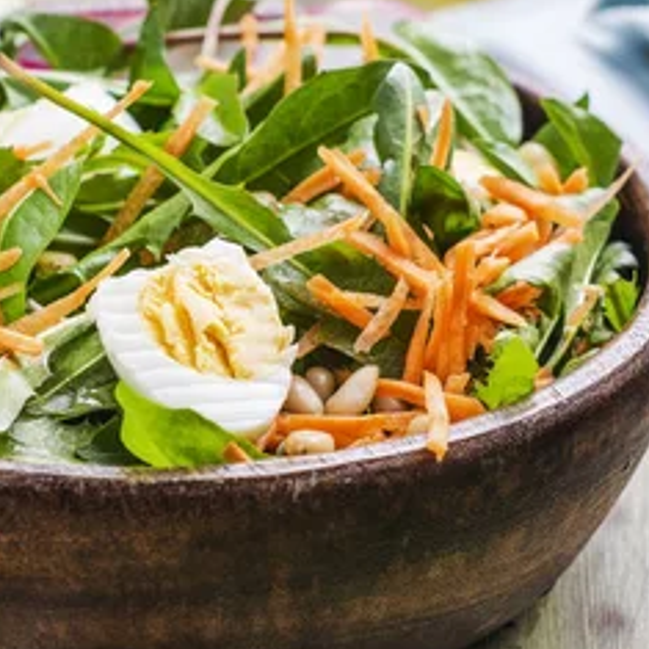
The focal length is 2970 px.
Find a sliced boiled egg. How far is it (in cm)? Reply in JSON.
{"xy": [200, 338], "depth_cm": 51.4}
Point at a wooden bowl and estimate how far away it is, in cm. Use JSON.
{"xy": [144, 534], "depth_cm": 49.0}
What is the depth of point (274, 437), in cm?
51.7
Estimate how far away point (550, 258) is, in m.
0.546
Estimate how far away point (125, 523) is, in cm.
48.9
